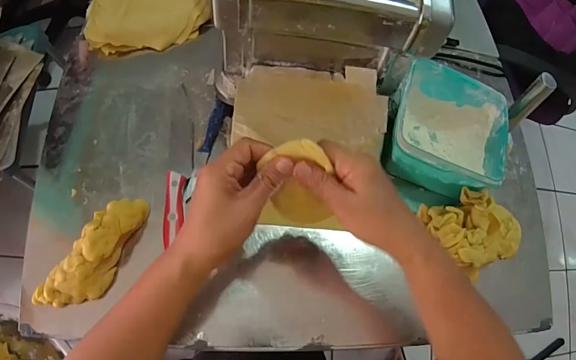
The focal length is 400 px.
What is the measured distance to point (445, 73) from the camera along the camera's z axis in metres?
0.466

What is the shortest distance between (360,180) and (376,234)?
4.4cm

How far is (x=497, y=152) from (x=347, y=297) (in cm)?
25.3

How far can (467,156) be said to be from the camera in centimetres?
49.8

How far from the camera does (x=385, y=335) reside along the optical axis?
0.416 metres

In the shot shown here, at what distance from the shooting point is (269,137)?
444 mm

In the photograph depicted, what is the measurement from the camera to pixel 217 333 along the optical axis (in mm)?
397

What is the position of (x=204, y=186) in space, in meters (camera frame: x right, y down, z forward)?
(-0.067, 0.005, 0.311)

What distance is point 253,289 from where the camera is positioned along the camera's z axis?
425 millimetres

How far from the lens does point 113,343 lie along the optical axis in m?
0.280

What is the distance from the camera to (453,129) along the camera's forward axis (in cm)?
51.2

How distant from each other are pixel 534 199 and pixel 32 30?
3.599ft

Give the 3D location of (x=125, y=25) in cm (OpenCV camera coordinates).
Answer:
(-22.7, -22.8, 50.5)

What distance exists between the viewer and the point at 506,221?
47.2 cm

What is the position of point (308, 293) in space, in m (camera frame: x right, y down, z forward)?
(0.023, 0.126, 0.429)
